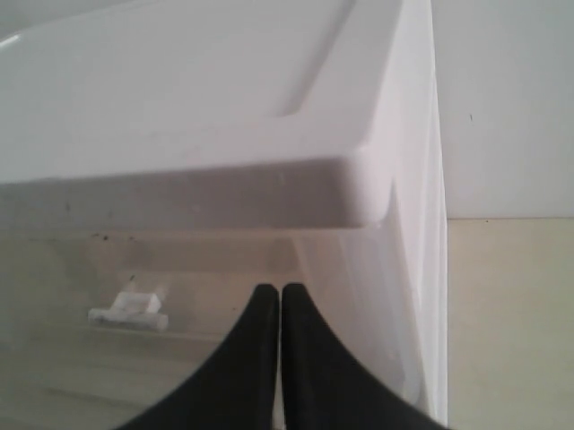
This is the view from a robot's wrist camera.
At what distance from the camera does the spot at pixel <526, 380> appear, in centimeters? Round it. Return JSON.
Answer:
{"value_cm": 27}
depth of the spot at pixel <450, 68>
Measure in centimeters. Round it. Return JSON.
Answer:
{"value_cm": 32}
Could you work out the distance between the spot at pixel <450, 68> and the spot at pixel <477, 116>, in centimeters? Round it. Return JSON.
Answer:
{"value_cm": 4}
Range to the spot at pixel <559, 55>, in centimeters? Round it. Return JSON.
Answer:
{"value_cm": 29}
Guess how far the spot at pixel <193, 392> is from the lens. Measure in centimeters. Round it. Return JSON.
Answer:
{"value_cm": 7}
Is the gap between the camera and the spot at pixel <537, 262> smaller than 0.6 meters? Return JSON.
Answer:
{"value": true}
